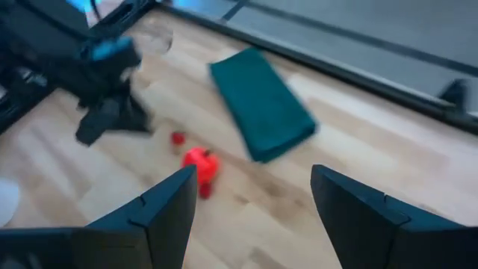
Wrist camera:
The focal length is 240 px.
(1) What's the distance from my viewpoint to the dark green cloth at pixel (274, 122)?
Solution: 41 centimeters
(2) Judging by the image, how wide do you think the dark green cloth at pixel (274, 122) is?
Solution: 11 centimeters
